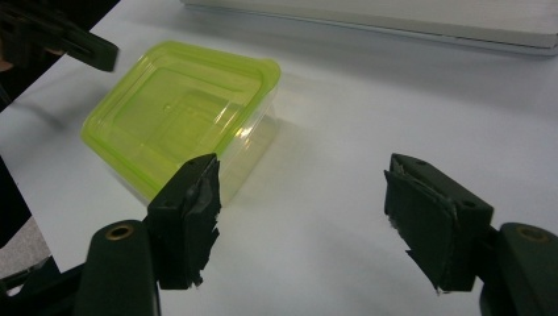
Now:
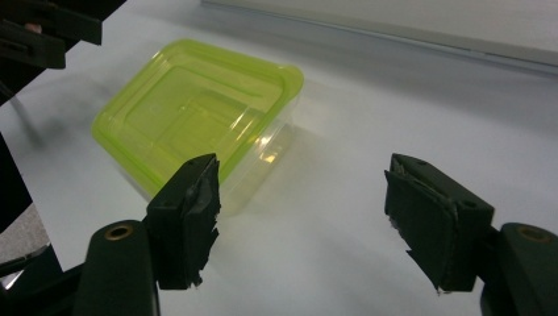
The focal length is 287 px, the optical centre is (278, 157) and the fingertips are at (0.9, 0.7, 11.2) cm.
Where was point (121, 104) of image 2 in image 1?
[109, 108]
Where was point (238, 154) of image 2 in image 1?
[221, 147]
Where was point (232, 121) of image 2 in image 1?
[214, 116]
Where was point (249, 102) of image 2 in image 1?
[230, 97]
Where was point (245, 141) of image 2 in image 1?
[227, 135]
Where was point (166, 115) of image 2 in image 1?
[152, 115]
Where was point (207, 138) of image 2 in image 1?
[194, 136]
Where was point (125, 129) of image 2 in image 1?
[115, 132]
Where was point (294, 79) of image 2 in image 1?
[271, 72]
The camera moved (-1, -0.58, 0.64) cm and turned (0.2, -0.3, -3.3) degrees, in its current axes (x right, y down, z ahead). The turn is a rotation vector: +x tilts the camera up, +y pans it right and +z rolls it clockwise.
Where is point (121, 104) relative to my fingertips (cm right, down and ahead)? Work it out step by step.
Same point in image 1: (109, 108)
Lens distortion: small
With the camera's turn undone = (109, 108) rotated by (-0.2, 0.3, 3.3) degrees = (114, 100)
Shift in x = 114 - 121 = -7 px, too small to triangulate
Depth by eye ≈ 23.1 cm
Right of the camera = (x - centre x) × depth / focal length = (121 - 278) × 23.1 / 287 = -12.6 cm
Down from the camera = (y - centre y) × depth / focal length = (104 - 157) × 23.1 / 287 = -4.3 cm
Offset = (right, down, depth) - fingertips = (-12.6, -4.3, 23.1) - (0.9, 0.7, 11.2) = (-13.5, -5.0, 11.9) cm
Would closing now pinch that exact spot? no
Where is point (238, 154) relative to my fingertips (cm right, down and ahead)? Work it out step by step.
Same point in image 1: (221, 147)
Lens distortion: small
With the camera's turn undone = (221, 147) rotated by (-0.2, 0.3, 3.3) degrees = (223, 145)
Shift in x = 223 - 238 = -15 px
Pixels from centre = 223 - 278 = -55 px
Depth = (focal length × move right - pixels from centre × move ahead) / shift = (287 × (-1) - (-55) × 0.64) / (-15) = (-287 - (-35.2)) / (-15) = -251.8 / (-15) = 16.8 cm
Right of the camera = (x - centre x) × depth / focal length = (238 - 278) × 16.8 / 287 = -2.3 cm
Down from the camera = (y - centre y) × depth / focal length = (154 - 157) × 16.8 / 287 = -0.2 cm
Offset = (right, down, depth) - fingertips = (-2.3, -0.2, 16.8) - (0.9, 0.7, 11.2) = (-3.2, -0.9, 5.6) cm
Would closing now pinch that exact spot? no
